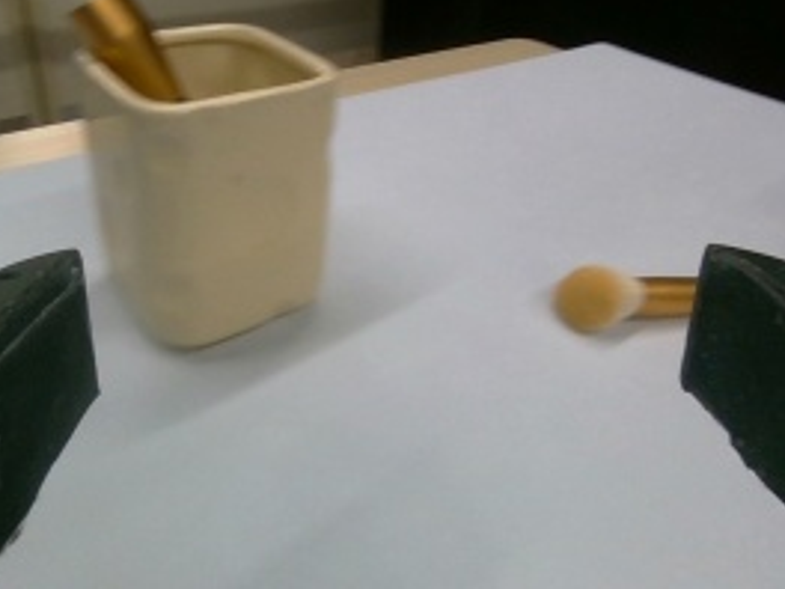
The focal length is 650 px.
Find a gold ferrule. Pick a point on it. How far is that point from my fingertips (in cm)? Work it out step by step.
Where the fingertips would meet: pixel (379, 274), depth ≈ 11.4 cm
Gold ferrule: pixel (117, 31), depth ≈ 23.2 cm
Forward = object depth - fingertip depth = 23.2 - 11.4 = 11.8 cm
Right of the fingertips ≈ -8.4 cm
Down from the fingertips ≈ -8.0 cm
Straight-line distance = √(forward² + right² + down²) = √(11.8² + (-8.4)² + (-8.0)²) = 16.5 cm
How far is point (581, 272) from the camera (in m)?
0.293
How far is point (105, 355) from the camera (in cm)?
26.2
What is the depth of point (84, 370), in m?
0.084
